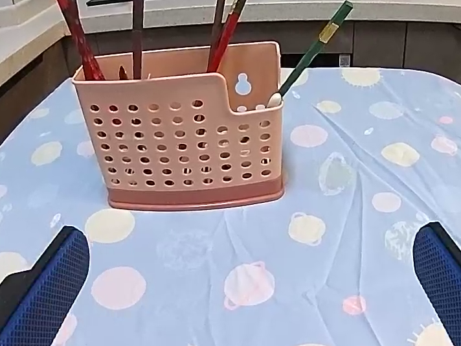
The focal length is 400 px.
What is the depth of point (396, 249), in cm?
33.4
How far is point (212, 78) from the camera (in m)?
0.326
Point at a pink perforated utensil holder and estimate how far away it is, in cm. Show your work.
Position in the image: (182, 137)
Opposite edges: (90, 137), (281, 121)
Apparent span = √((281 − 90)² + (137 − 121)²) = 192 px
True span ≈ 18.0 cm
Distance from the camera = focal length × true span ÷ apparent span = 400 × 18.0 ÷ 192 = 37.5 cm
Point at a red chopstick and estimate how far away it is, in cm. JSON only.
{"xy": [239, 6], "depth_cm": 35.4}
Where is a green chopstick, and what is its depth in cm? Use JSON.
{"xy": [340, 15], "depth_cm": 30.1}
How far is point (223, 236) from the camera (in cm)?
36.3
